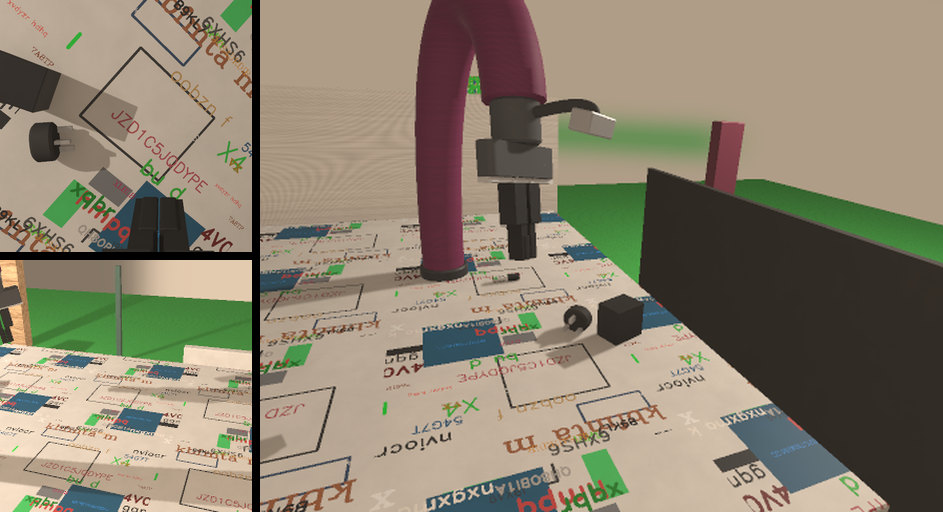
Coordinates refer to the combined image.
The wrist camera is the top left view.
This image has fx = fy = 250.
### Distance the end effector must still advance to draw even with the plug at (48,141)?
9.4 cm

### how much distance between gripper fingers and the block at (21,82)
16.7 cm

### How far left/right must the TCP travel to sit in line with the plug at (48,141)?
left 11.1 cm

